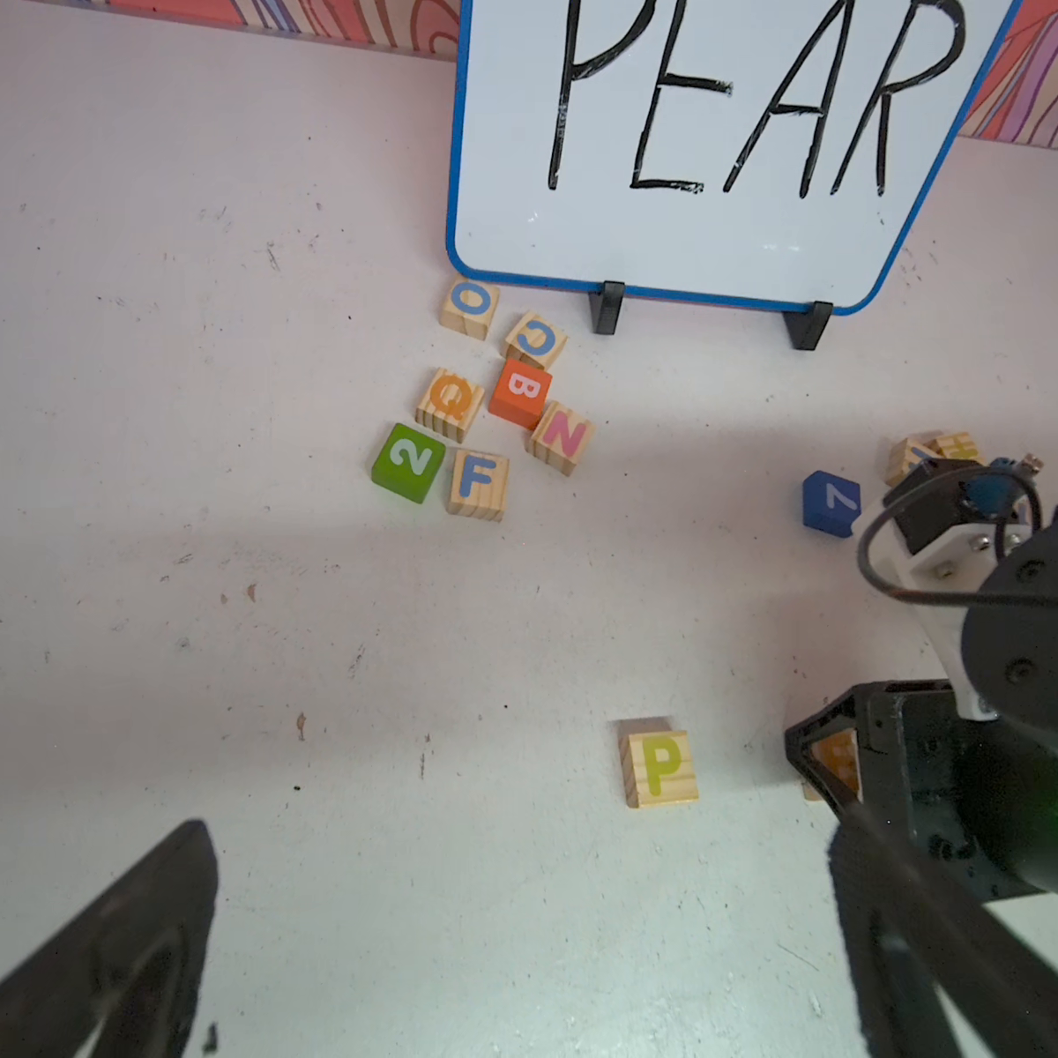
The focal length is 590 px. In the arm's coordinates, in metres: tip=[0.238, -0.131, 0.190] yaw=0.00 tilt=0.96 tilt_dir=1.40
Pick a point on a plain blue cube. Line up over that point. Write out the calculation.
Plain blue cube: pixel (829, 494)
Where the gripper would land: (401, 849)
Offset right in the image ≈ 0.240 m
Offset up in the image ≈ 0.177 m
Image right, in the arm's axes = (cos(yaw), sin(yaw)) = (cos(0.00), sin(0.00)) = (1.000, 0.000)
Image up, in the arm's axes = (-sin(yaw), cos(yaw)) = (0.000, 1.000)
Move = offset right * image right + offset up * image up = 0.240 * (1.000, 0.000) + 0.177 * (0.000, 1.000) = (0.240, 0.177) m
Target = tip + move = (0.238, -0.131) + (0.240, 0.177) = (0.478, 0.046) m
Length of the move = sqrt(0.240^2 + 0.177^2) = 0.298 m
Already lined up (within 0.02 m)? 0.298 >= 0.02, so no
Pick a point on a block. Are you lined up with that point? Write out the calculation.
Block: pixel (412, 453)
Where the gripper would land: (401, 849)
Offset right in the image ≈ -0.009 m
Offset up in the image ≈ 0.173 m
Image right, in the arm's axes = (cos(yaw), sin(yaw)) = (cos(0.00), sin(0.00)) = (1.000, 0.000)
Image up, in the arm's axes = (-sin(yaw), cos(yaw)) = (0.000, 1.000)
Move = offset right * image right + offset up * image up = -0.009 * (1.000, 0.000) + 0.173 * (0.000, 1.000) = (-0.009, 0.173) m
Target = tip + move = (0.238, -0.131) + (-0.009, 0.173) = (0.229, 0.042) m
Length of the move = sqrt((-0.009)^2 + 0.173^2) = 0.173 m
Lined up (within 0.02 m)? 0.173 >= 0.02, so no
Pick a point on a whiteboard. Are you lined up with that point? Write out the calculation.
Whiteboard: pixel (599, 182)
Where the gripper would land: (401, 849)
Offset right in the image ≈ 0.084 m
Offset up in the image ≈ 0.321 m
Image right, in the arm's axes = (cos(yaw), sin(yaw)) = (cos(0.00), sin(0.00)) = (1.000, 0.000)
Image up, in the arm's axes = (-sin(yaw), cos(yaw)) = (0.000, 1.000)
Move = offset right * image right + offset up * image up = 0.084 * (1.000, 0.000) + 0.321 * (0.000, 1.000) = (0.084, 0.321) m
Target = tip + move = (0.238, -0.131) + (0.084, 0.321) = (0.322, 0.190) m
Length of the move = sqrt(0.084^2 + 0.321^2) = 0.332 m
Lined up (within 0.02 m)? 0.332 >= 0.02, so no
